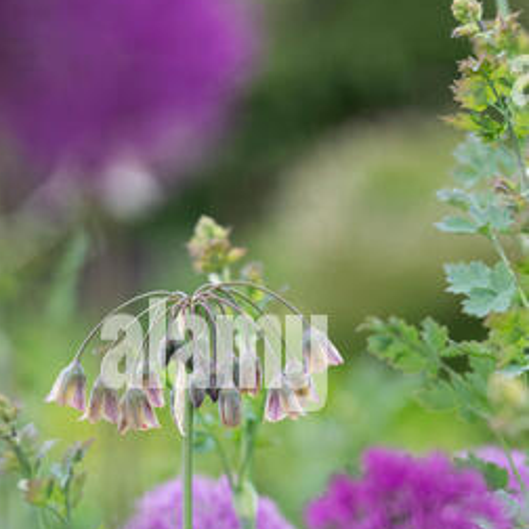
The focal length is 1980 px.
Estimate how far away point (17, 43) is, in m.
0.53
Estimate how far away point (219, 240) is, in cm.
90.6
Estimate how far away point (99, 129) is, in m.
0.54
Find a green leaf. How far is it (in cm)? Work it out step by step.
Location: (481, 286)
Endpoints: (446, 273), (513, 297)
Span in pixels = √((513 - 446)² + (297 - 273)²) = 71 px
Actual span ≈ 3.0 cm
Distance from the camera = focal length × actual span / span in pixels = 1980 × 3.0 / 71 = 83.7 cm
